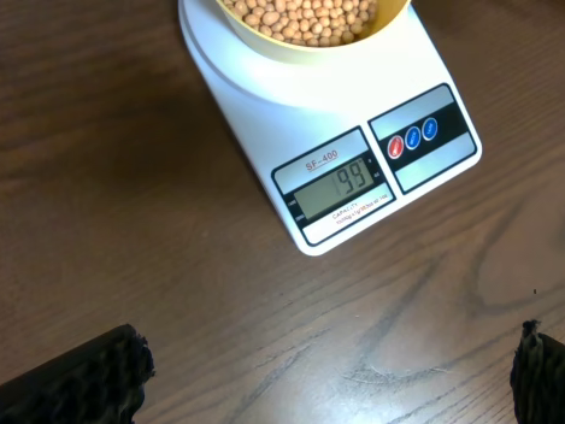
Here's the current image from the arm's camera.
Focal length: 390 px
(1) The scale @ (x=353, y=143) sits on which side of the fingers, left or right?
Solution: Right
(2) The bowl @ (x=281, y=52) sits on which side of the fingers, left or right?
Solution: Left
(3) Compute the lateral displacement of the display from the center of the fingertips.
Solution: 9 millimetres right
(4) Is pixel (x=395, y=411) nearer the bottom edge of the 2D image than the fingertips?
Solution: Yes
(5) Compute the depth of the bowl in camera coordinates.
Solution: Roughly 201 millimetres
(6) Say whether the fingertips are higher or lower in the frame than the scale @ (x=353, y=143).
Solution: Lower
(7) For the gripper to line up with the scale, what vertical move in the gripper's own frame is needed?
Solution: 3 millimetres up
